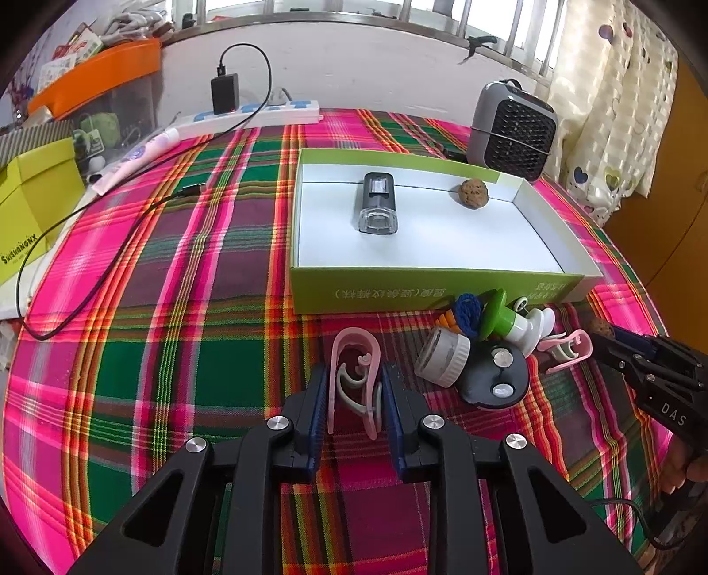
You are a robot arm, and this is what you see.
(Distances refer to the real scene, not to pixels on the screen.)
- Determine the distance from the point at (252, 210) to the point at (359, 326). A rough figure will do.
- The distance is about 13 cm.
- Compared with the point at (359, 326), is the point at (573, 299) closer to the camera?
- no
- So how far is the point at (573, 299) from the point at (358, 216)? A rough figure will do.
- ~19 cm
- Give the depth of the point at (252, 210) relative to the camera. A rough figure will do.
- The point at (252, 210) sits about 20 cm away.
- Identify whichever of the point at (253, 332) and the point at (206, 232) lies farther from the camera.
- The point at (206, 232), it's more distant.
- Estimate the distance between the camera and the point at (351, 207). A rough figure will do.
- Looks like 21 cm.
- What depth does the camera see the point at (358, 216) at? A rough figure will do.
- It's roughly 20 cm from the lens.
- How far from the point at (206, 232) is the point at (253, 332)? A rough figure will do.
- The distance is about 10 cm.
